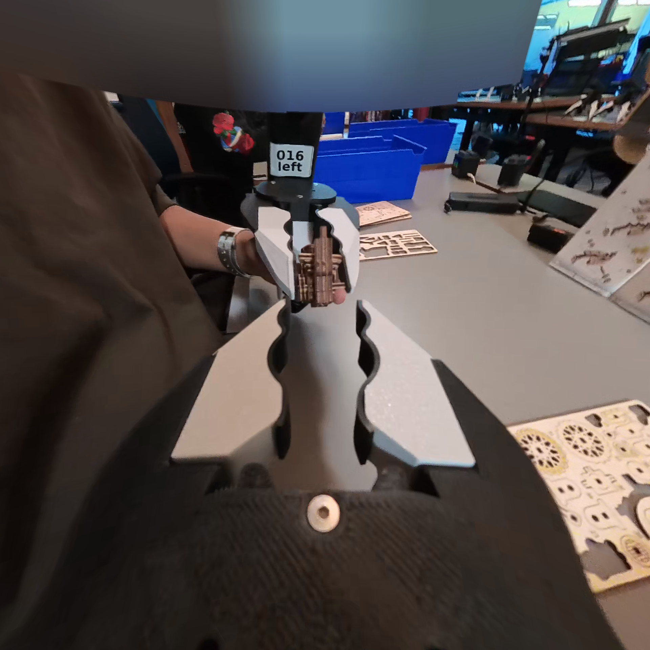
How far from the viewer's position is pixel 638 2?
461.5 cm

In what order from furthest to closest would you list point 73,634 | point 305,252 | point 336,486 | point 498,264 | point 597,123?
1. point 597,123
2. point 498,264
3. point 336,486
4. point 305,252
5. point 73,634

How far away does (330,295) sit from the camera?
5.97 inches

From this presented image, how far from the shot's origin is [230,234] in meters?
0.316

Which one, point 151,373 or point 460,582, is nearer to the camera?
point 460,582

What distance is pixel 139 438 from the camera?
6.7 cm

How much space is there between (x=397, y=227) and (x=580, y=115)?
6.974 feet

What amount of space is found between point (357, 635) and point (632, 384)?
336 millimetres

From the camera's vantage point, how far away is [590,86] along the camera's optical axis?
5.020 feet

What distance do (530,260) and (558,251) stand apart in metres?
0.053

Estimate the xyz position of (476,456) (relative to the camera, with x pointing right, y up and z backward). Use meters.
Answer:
(0.035, -0.030, -0.063)

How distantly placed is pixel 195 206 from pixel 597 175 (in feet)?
8.542

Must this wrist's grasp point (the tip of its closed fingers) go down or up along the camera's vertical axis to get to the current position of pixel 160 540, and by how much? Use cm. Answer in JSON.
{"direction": "down", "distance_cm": 5.1}

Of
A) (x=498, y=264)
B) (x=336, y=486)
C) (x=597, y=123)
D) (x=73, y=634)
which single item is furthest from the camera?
(x=597, y=123)

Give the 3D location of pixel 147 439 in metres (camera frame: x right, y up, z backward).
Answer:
(-0.043, -0.028, -0.066)

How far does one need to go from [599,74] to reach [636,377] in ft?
11.462

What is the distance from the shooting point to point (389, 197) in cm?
63.5

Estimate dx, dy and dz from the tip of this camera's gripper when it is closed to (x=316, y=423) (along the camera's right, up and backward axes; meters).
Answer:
(-0.007, -0.096, -0.074)

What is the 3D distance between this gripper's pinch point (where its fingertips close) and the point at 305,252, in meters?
0.032

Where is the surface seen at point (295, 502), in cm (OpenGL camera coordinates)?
(-0.6, -3.3, -5.1)

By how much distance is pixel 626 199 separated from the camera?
327 millimetres

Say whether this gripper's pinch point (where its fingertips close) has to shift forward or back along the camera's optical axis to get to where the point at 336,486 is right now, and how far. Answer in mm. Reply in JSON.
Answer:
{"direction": "forward", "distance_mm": 38}

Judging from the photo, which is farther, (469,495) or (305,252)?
(305,252)

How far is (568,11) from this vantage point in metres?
4.951

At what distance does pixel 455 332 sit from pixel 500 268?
173mm

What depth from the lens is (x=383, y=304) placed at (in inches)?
13.56

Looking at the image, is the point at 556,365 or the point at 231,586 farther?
the point at 556,365
